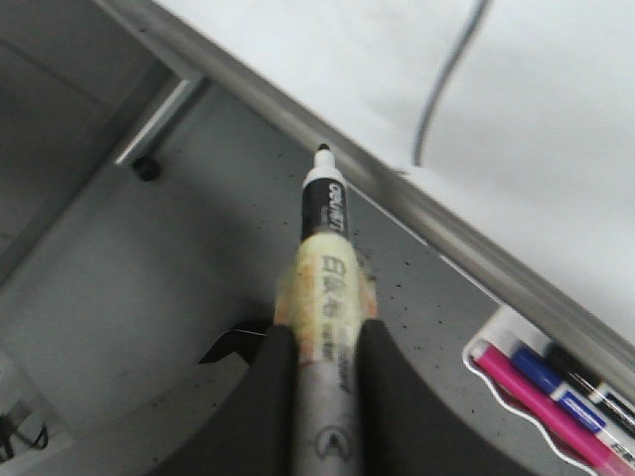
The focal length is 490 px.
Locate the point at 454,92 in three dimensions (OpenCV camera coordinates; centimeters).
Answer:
(4.9, -5.3, 17.7)

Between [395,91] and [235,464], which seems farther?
[395,91]

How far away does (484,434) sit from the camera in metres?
0.953

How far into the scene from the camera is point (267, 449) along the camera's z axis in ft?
0.227

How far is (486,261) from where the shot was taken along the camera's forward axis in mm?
203

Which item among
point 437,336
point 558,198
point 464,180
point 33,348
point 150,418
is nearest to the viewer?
point 558,198

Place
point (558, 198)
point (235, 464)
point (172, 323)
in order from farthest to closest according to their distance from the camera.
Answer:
point (172, 323) > point (558, 198) > point (235, 464)

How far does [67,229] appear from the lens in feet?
4.502

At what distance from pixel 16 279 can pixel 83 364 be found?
13.52 inches

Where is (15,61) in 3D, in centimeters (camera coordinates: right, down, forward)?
(-60.8, -35.5, 100.1)

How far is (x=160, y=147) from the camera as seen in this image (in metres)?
1.334

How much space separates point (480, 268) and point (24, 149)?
124.4 centimetres

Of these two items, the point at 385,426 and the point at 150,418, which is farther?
the point at 150,418

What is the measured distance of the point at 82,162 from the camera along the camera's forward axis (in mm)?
1316

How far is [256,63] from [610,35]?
0.527 ft

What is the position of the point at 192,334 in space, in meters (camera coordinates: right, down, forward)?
(-0.299, 0.231, 1.193)

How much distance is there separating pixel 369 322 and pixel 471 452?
0.049 m

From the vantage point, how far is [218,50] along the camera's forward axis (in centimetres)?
25.9

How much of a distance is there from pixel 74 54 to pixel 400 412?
122.3 cm

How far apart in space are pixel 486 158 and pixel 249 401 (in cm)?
13.6

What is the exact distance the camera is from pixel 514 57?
6.12 inches

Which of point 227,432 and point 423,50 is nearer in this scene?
point 227,432

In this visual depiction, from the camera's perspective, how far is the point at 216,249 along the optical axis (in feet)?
4.008
